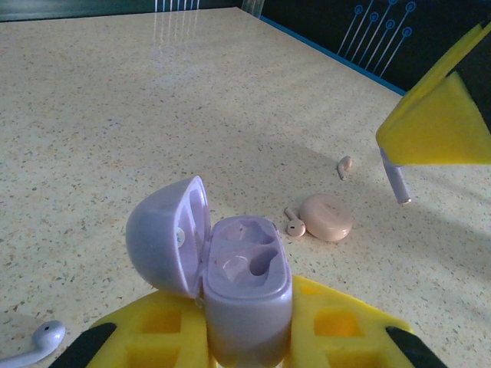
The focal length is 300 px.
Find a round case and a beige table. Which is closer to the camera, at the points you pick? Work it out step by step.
Round case: at (327, 217), depth ≈ 26.5 cm
Beige table: at (116, 92), depth ≈ 35.4 cm
Comparison: 26.5 < 35.4
Answer: round case
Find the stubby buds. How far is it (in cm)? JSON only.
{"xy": [294, 226], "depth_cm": 26.3}
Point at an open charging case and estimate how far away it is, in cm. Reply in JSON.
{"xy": [247, 310], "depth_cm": 5.9}
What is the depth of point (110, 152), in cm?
28.4
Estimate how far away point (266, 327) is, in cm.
6.0
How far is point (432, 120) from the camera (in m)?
0.110
